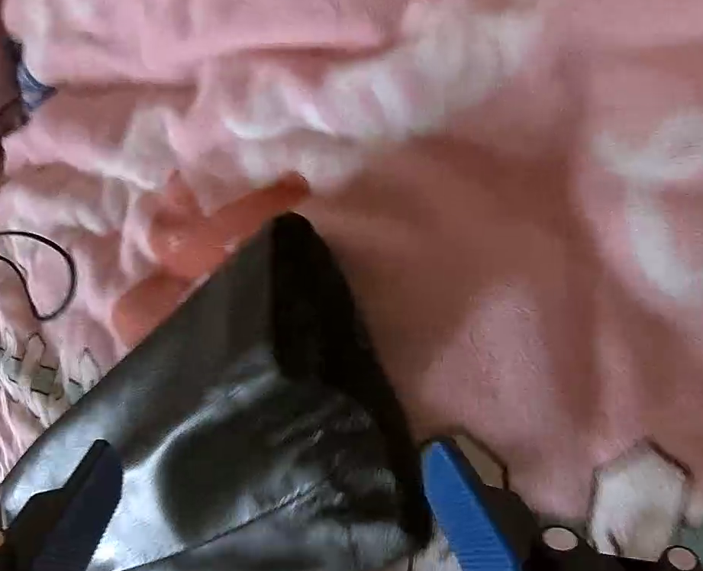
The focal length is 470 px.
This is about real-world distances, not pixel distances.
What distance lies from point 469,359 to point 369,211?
0.07 metres

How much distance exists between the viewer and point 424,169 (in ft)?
0.53

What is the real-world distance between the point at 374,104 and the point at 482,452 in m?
0.13

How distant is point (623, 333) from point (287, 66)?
0.541ft

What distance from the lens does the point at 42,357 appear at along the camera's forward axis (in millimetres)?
324

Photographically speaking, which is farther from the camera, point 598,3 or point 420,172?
point 420,172

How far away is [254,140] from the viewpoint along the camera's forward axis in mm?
208

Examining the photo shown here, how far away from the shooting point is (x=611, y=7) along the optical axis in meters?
0.11

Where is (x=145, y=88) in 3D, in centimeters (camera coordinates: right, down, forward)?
(-12.1, -12.5, 25.2)

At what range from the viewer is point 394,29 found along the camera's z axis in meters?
0.15

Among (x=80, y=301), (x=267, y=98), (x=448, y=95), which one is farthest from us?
(x=80, y=301)

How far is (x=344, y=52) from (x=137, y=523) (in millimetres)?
221

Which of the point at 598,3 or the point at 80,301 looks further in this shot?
the point at 80,301

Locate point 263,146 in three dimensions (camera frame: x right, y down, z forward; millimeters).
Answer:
(-38, -64, 206)

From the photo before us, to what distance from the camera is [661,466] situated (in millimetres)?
110

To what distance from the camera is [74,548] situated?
0.238 feet

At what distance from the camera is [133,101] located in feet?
0.83

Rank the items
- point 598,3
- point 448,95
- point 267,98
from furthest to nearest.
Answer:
point 267,98, point 448,95, point 598,3

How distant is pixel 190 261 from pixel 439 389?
0.14 meters

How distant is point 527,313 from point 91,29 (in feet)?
0.95

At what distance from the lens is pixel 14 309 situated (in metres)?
0.35

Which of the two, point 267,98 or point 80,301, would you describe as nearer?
point 267,98

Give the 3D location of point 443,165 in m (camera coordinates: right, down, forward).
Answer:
(0.032, -0.041, 0.157)
